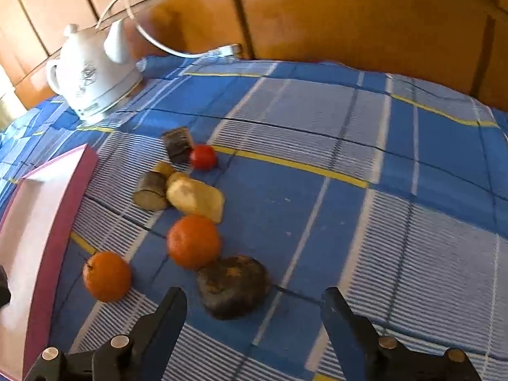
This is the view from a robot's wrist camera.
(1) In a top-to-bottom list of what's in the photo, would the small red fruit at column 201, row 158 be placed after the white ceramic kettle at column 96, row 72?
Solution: yes
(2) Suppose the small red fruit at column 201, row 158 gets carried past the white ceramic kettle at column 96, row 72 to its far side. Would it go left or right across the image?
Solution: left
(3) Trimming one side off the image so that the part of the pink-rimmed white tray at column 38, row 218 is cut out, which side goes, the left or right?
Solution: left
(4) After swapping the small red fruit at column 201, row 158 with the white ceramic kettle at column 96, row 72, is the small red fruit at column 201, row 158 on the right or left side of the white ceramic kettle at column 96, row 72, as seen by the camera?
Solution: left
